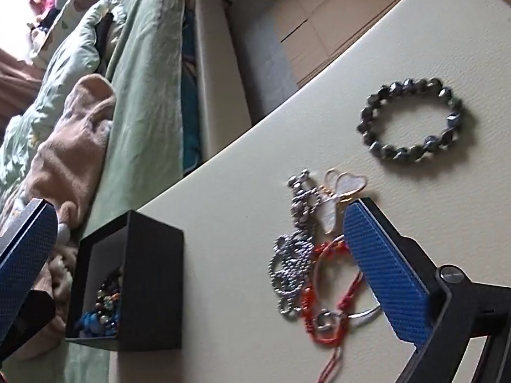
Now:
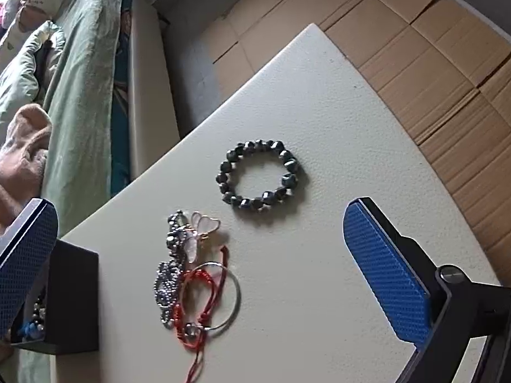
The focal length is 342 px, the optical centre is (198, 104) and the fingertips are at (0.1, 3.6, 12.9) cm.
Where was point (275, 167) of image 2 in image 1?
[432, 110]
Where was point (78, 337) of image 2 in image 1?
[154, 331]
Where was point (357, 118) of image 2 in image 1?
out of view
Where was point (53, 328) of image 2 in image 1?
[127, 321]
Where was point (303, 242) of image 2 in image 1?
[480, 194]
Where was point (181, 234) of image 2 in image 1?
[312, 199]
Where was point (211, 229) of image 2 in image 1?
[355, 189]
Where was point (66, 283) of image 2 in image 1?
[143, 265]
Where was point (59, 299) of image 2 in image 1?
[135, 284]
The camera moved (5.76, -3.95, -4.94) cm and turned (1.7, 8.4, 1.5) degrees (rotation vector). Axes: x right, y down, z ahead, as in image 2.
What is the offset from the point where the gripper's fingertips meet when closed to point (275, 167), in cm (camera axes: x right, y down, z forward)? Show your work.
In image 1: (432, 110)
Lens distortion: too large to triangulate
Depth ≈ 23.6 cm
Right of the camera ≈ 5.4 cm
Down from the camera ≈ 4.5 cm
Offset = (right, down, depth) - fingertips = (5.4, 4.5, 23.6) - (0.1, 3.6, 12.9) = (5.3, 0.9, 10.7) cm
Between the fingers? no
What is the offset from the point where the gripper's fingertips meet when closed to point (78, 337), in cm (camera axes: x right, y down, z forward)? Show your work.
In image 1: (154, 331)
Lens distortion: too large to triangulate
Depth ≈ 25.8 cm
Right of the camera ≈ -11.6 cm
Down from the camera ≈ 22.5 cm
Offset = (right, down, depth) - fingertips = (-11.6, 22.5, 25.8) - (0.1, 3.6, 12.9) = (-11.7, 18.9, 12.9) cm
Between the fingers? no
